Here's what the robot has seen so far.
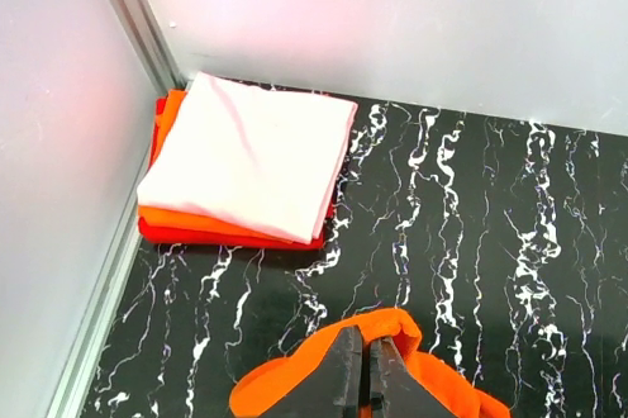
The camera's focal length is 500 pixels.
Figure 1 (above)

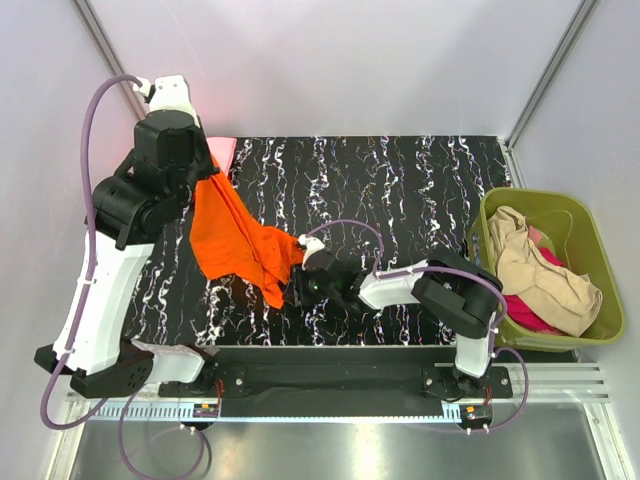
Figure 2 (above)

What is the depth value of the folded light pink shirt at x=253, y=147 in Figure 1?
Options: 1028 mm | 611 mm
611 mm
